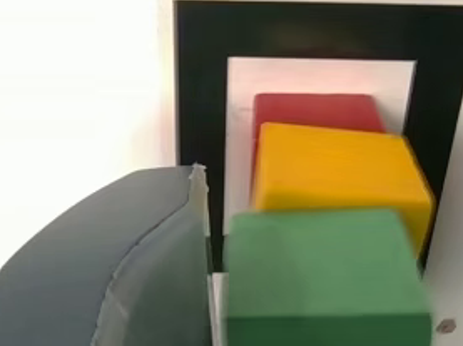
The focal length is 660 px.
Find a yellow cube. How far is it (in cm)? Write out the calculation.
Position in the image: (311, 166)
Endpoints: (258, 153), (433, 201)
Size in pixels = √((433 - 258)² + (201 - 153)²) = 181 px
Physical size ≈ 4.7 cm
Depth = focal length × physical size / size in pixels = 660 × 4.7 / 181 = 17.1 cm
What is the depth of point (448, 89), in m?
0.218
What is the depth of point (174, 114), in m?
0.230
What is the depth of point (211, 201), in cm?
24.8
